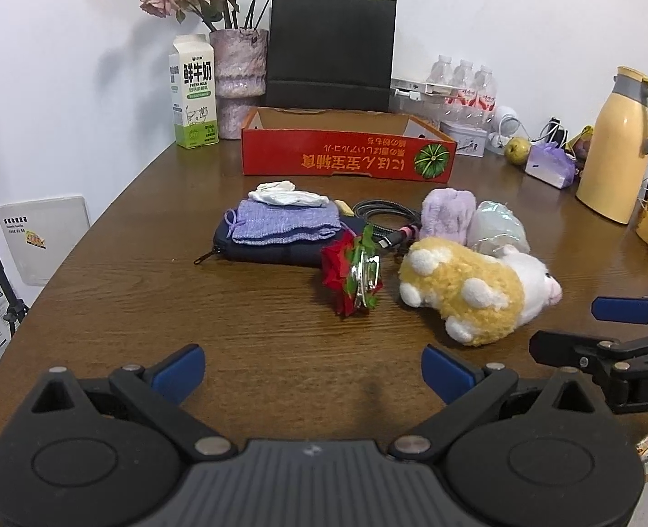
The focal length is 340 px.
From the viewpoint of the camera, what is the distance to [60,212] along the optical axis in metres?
0.800

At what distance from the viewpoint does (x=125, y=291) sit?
0.843 ft

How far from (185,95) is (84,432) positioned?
2.133 feet

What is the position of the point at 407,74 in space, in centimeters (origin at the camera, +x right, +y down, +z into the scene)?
(20.8, -46.4, 73.0)

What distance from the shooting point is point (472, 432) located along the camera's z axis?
0.202 feet

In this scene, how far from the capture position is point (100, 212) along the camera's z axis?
835mm

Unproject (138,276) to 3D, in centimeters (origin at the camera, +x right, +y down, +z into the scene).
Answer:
(-16.8, 1.1, 27.6)

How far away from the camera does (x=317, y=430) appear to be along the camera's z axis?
17.4cm

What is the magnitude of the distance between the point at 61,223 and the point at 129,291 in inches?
34.20

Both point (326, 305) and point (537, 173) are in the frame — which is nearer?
point (326, 305)

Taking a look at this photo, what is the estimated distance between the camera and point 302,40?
0.578 meters

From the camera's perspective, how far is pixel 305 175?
1.618 ft

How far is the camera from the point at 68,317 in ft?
0.728

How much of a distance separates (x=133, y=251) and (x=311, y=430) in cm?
25.3

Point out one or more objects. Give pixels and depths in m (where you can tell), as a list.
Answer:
- white cloth (285, 197): 0.318 m
- coiled cable (383, 215)
- dark zip case (262, 248): 0.288 m
- milk carton (192, 92): 0.559 m
- red fabric rose hair clip (353, 273): 0.241 m
- purple knitted pouch (281, 227): 0.283 m

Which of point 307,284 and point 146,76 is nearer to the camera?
point 307,284

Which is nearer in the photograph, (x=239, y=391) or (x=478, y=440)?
(x=478, y=440)

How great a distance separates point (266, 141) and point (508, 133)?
672mm
